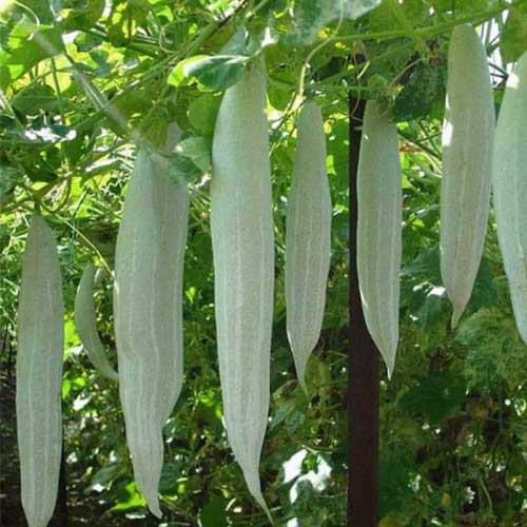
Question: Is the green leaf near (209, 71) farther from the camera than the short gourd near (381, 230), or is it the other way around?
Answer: The short gourd.

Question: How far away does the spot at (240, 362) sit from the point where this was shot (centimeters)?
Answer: ~156.7 centimeters.

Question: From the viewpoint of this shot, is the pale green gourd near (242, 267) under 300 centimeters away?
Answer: Yep.

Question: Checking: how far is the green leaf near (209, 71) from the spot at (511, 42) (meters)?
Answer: ~0.510 meters.

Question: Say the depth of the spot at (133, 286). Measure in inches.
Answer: ~66.7 inches.

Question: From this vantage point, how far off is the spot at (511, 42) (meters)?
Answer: ~1.913 meters.

